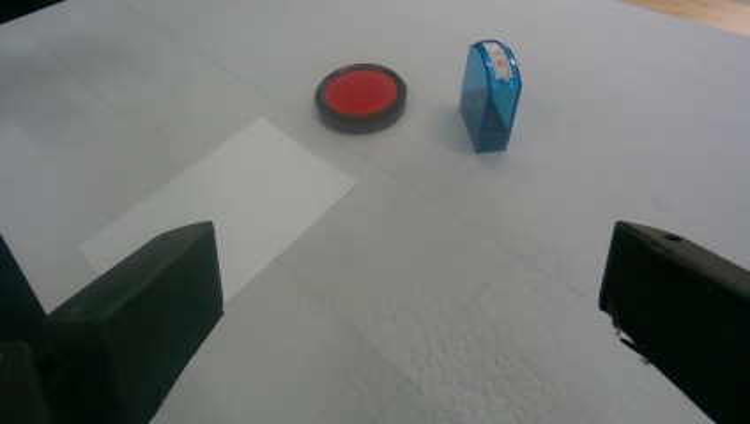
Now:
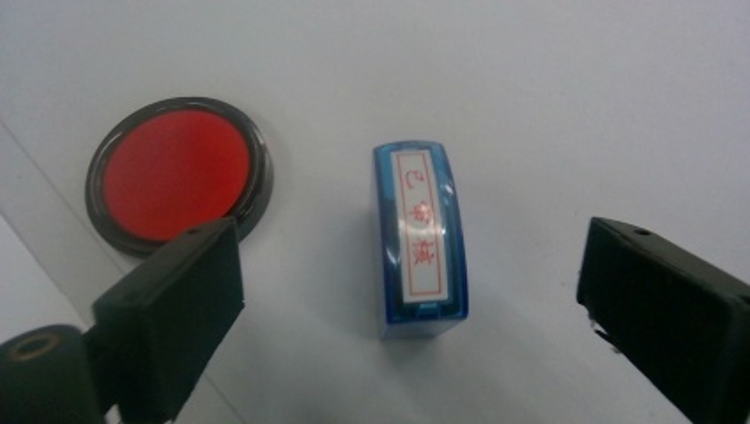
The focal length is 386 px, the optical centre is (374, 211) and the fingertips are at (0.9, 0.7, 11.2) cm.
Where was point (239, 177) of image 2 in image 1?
[391, 96]
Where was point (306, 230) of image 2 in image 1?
[427, 117]
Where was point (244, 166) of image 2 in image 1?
[394, 92]
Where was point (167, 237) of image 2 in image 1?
[355, 114]
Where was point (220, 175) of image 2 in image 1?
[381, 94]
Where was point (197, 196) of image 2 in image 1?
[373, 101]
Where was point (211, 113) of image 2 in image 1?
[378, 71]
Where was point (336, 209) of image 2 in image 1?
[442, 108]
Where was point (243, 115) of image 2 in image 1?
[394, 72]
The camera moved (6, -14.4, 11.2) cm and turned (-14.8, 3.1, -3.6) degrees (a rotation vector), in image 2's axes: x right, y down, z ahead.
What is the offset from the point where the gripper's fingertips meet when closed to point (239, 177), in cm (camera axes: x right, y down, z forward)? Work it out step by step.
In image 1: (391, 96)
Lens distortion: small
With the camera's turn undone = (391, 96) rotated by (14.8, -3.1, 3.6) degrees = (382, -23)
Shift in y = -23 - 177 = -200 px
Pixels from centre = -23 - 211 = -234 px
Depth = (focal length · move down - pixels from centre · move ahead) / shift = (386 · (-14.4) - (-234) · 11.2) / (-200) = (-5558.4 - (-2620.8)) / (-200) = -2937.6 / (-200) = 14.7 cm
Right of the camera = (x - centre x) · depth / focal length = (239 - 374) · 14.7 / 386 = -5.1 cm
Down from the camera = (y - centre y) · depth / focal length = (177 - 211) · 14.7 / 386 = -1.3 cm
Offset = (right, down, depth) - fingertips = (-5.1, -1.3, 14.7) - (0.9, 0.7, 11.2) = (-6.0, -2.0, 3.5) cm
Between the fingers? no
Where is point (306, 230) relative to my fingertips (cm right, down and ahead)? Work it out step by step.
In image 1: (427, 117)
Lens distortion: small
With the camera's turn undone = (427, 117) rotated by (14.8, -3.1, 3.6) degrees = (420, 6)
Shift in y = 6 - 230 = -224 px
Pixels from centre = 6 - 211 = -205 px
Depth = (focal length · move down - pixels from centre · move ahead) / shift = (386 · (-14.4) - (-205) · 11.2) / (-224) = (-5558.4 - (-2296)) / (-224) = -3262.4 / (-224) = 14.6 cm
Right of the camera = (x - centre x) · depth / focal length = (306 - 374) · 14.6 / 386 = -2.6 cm
Down from the camera = (y - centre y) · depth / focal length = (230 - 211) · 14.6 / 386 = 0.7 cm
Offset = (right, down, depth) - fingertips = (-2.6, 0.7, 14.6) - (0.9, 0.7, 11.2) = (-3.5, 0.0, 3.4) cm
Between the fingers? no
